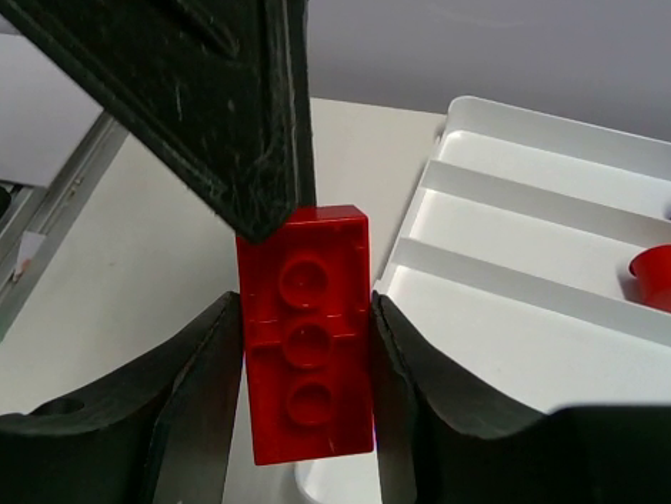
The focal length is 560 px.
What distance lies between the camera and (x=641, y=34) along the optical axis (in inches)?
17.70

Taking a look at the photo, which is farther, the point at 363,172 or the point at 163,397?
the point at 363,172

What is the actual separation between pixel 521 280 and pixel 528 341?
0.040 m

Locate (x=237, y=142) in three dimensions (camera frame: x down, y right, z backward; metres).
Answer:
(-0.021, -0.018, -0.104)

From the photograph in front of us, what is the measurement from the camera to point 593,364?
35.7cm

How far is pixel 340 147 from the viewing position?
48.1 cm

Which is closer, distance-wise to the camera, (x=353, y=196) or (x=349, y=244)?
(x=349, y=244)

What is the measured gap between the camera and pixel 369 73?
0.529m

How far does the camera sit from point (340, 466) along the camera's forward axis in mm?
321

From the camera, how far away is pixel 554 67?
1.597ft

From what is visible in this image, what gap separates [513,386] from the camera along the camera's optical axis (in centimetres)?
34.9

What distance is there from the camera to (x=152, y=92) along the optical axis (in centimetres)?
10.0

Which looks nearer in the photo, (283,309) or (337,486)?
(283,309)

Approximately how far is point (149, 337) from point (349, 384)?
270 mm

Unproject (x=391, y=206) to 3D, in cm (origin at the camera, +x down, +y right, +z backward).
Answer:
(-3.6, 4.4, -44.1)

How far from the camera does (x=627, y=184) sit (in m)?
0.450

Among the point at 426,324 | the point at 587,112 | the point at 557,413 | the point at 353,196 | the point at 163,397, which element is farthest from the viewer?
the point at 587,112

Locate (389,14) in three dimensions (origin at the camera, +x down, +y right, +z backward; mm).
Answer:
(-205, 46, -480)

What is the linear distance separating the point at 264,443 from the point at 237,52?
0.089 metres

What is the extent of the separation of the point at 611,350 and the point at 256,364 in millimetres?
306

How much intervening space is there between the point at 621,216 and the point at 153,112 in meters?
0.382

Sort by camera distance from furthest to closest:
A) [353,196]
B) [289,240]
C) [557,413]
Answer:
[353,196] → [289,240] → [557,413]

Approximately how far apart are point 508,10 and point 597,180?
0.157 metres
